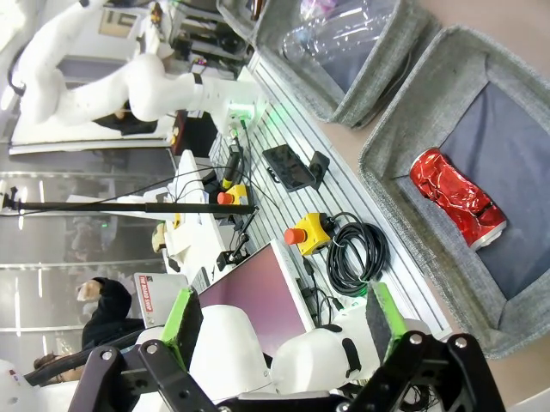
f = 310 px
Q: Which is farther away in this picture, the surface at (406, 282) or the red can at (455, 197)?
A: surface at (406, 282)
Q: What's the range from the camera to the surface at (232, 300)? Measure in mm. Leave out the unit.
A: 881
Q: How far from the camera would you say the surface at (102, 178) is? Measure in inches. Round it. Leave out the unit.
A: 126
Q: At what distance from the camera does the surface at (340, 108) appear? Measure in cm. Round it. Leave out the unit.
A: 39
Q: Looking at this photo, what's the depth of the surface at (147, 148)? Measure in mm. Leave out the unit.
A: 3756
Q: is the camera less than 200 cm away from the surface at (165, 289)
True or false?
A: true
